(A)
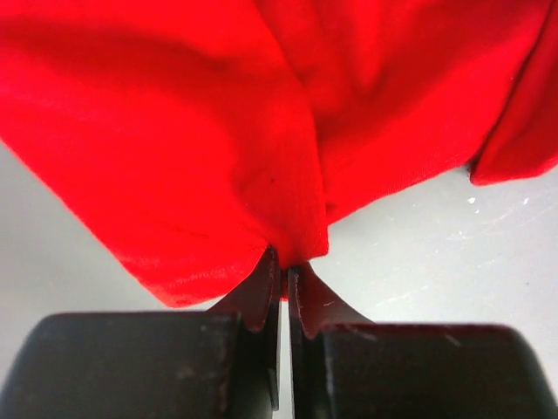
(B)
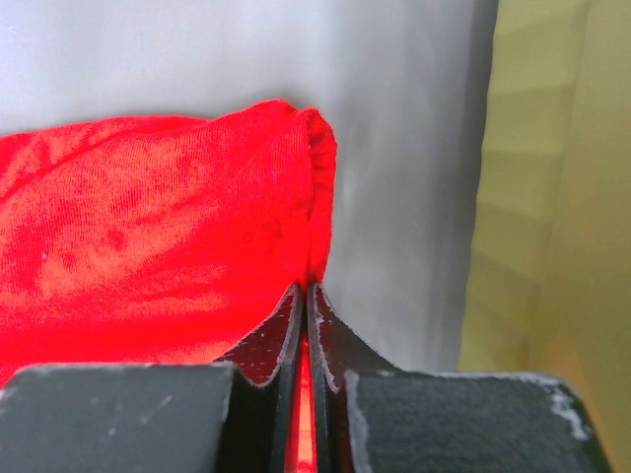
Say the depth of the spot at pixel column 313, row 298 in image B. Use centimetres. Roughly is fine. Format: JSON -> {"estimate_cm": 12}
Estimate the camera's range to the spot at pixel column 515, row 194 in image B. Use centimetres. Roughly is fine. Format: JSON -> {"estimate_cm": 11}
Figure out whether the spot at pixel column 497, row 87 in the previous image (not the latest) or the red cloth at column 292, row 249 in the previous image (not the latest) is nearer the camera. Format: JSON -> {"estimate": "spot at pixel column 497, row 87 in the previous image (not the latest)"}
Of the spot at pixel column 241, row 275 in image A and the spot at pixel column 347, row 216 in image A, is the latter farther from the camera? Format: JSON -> {"estimate": false}
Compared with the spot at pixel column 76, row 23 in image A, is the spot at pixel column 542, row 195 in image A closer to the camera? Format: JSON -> {"estimate": false}
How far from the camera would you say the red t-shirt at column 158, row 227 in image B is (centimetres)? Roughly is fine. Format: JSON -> {"estimate_cm": 13}
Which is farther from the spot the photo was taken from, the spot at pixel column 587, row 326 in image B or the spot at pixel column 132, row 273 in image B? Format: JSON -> {"estimate": "spot at pixel column 132, row 273 in image B"}
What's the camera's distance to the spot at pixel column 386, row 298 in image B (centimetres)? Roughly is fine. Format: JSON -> {"estimate_cm": 16}
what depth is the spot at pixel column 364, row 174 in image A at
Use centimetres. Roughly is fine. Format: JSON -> {"estimate_cm": 12}
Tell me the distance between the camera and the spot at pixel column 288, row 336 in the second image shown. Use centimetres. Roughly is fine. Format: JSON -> {"estimate_cm": 9}
